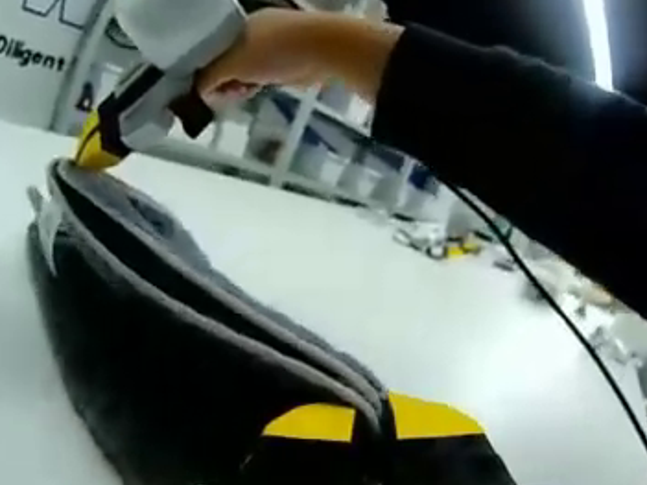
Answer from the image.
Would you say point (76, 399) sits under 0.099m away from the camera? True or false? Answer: false
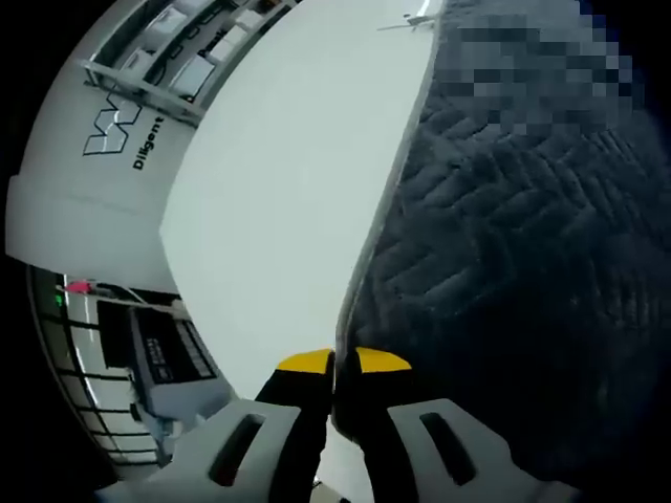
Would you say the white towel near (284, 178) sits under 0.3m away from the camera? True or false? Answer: true
